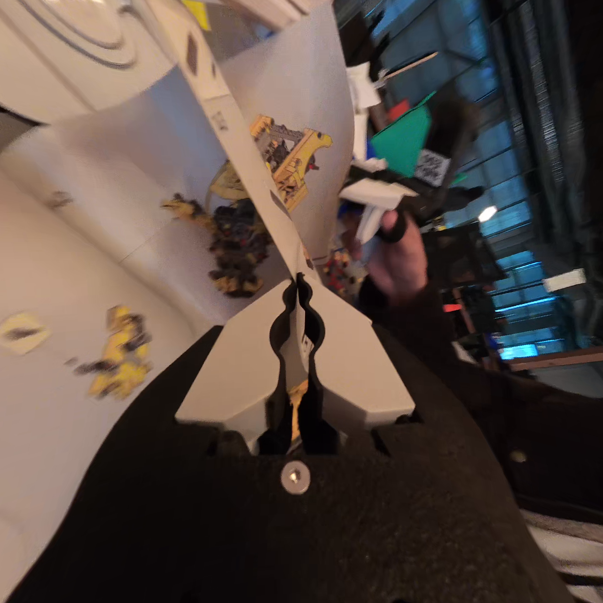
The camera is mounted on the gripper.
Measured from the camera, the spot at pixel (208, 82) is 0.4 feet away.
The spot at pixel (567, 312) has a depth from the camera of 16.2 feet.
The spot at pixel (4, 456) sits 0.3 feet from the camera.
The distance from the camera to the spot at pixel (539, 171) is 15.9 feet.
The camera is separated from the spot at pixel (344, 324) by 0.3 feet.
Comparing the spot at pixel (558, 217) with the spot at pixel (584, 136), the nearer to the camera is the spot at pixel (584, 136).
